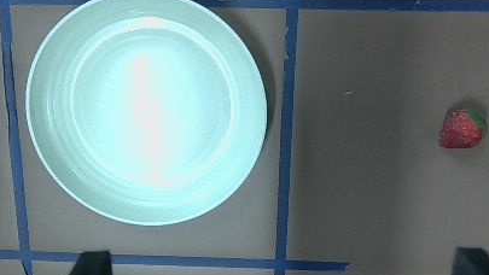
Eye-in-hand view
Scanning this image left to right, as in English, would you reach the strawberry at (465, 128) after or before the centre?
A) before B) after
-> B)
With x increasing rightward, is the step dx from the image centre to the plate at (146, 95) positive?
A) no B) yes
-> A)
